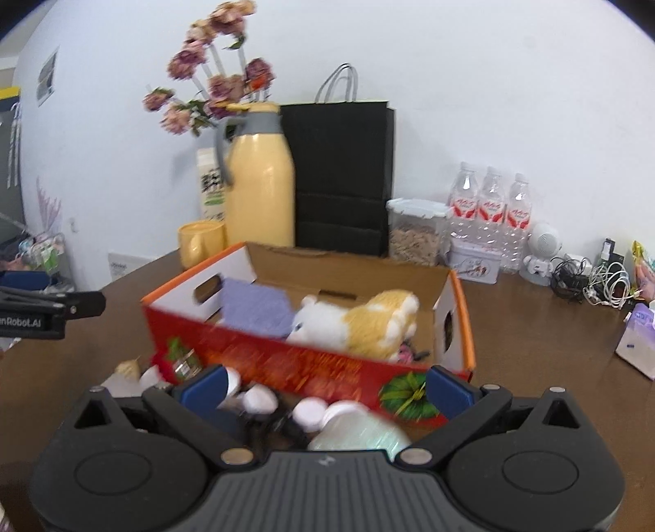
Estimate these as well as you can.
how far apart the point at (392,323) and the point at (196,88)
In m, please. Roughly 0.910m
Which of the point at (196,88) or the point at (392,323) is the shorter distance from the camera? The point at (392,323)
Of the point at (114,323) and the point at (213,442), which is a longer way from the camera? The point at (114,323)
Can you tell how much farther the camera is from the point at (314,343) than from the point at (504,407), in m? Roughly 0.223m
What is the depth value of the point at (446,301), in m? Roughly 0.377m
Report the point-to-point distance between the point at (114,323) and the point at (504,407). In m, please. Roughly 0.481m
If I drew a straight line from the point at (446,301) to the point at (213,442), how long would it be, in m? Roughly 0.365m
